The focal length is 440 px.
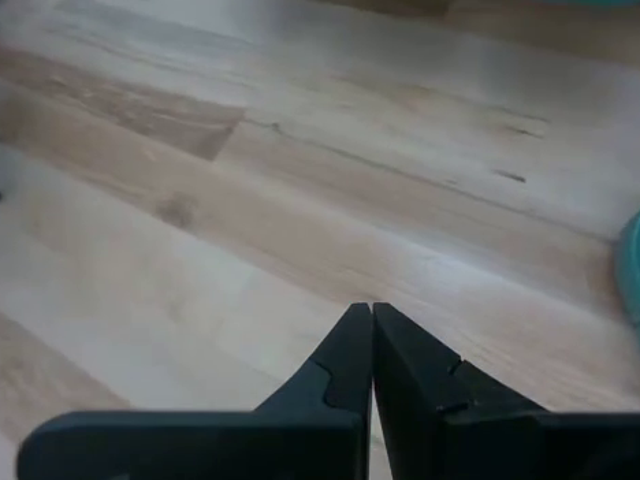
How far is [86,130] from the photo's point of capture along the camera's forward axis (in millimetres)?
298

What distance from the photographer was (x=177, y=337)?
0.738ft

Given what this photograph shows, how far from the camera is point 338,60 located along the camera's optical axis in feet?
0.884

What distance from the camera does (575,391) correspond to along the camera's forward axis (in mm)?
175

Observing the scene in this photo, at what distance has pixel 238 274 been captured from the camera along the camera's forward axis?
0.756ft

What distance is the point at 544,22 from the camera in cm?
24.6

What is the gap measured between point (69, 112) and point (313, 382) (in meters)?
0.316

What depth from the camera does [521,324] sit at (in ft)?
0.622

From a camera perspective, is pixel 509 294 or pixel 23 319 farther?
pixel 23 319

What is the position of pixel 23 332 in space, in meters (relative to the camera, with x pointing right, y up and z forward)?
(-0.164, -0.051, 0.247)

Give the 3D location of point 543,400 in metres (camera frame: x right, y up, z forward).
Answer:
(0.091, -0.065, 0.177)

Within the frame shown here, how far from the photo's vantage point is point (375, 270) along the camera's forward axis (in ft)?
0.703

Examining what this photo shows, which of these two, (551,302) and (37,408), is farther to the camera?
(37,408)

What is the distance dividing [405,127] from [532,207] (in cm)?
7.8

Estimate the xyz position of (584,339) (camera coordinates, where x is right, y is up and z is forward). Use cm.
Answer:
(11.1, -4.2, 18.2)

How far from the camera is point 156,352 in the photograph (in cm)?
22.4

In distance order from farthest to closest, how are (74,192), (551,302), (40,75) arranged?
(40,75) > (74,192) > (551,302)

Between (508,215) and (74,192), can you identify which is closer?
(508,215)

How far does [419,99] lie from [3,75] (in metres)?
0.314

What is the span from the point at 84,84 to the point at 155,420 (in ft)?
1.123

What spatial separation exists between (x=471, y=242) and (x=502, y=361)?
0.055m

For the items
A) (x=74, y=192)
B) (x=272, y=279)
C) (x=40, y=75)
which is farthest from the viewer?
(x=40, y=75)

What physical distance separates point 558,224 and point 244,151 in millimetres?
170
